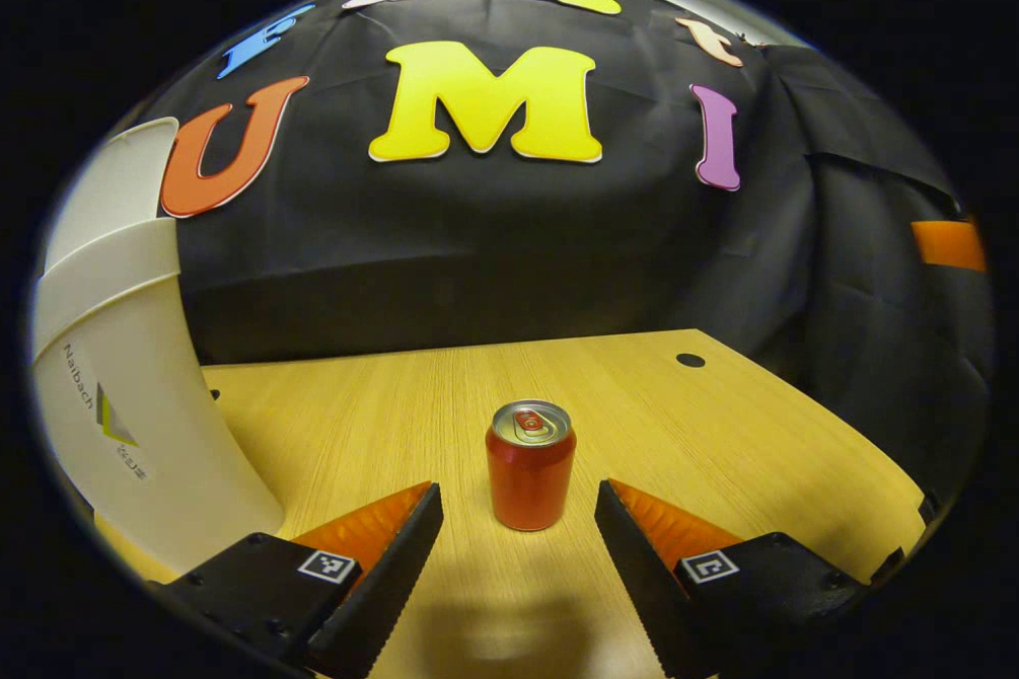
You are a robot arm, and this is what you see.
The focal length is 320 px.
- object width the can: 55 mm
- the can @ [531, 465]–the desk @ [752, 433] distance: 330 mm
